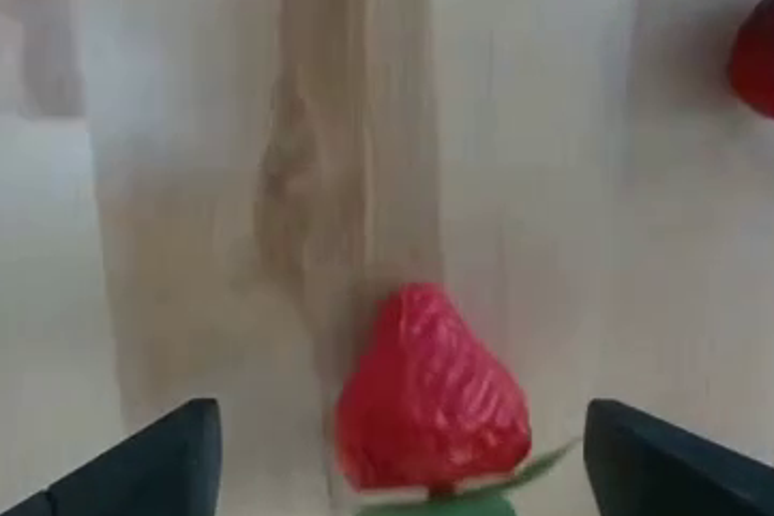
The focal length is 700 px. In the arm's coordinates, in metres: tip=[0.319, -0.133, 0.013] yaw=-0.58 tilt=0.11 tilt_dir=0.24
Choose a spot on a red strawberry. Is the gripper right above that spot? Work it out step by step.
Red strawberry: pixel (434, 431)
Where the gripper would land: (425, 430)
Offset right in the picture ~ -0.001 m
Offset up in the picture ~ 0.003 m
Picture right, in the arm's axes = (cos(yaw), sin(yaw)) = (cos(-0.58), sin(-0.58)) = (0.836, -0.548)
Picture up, in the arm's axes = (-sin(yaw), cos(yaw)) = (0.548, 0.836)
Move = offset right * picture right + offset up * picture up = -0.001 * (0.836, -0.548) + 0.003 * (0.548, 0.836) = (0.001, 0.003) m
Goal = tip + move = (0.319, -0.133) + (0.001, 0.003) = (0.320, -0.130) m
Length of the move = sqrt(0.001**2 + 0.003**2) = 0.003 m
Lined up (within 0.02 m)? 0.003 < 0.02, so yes
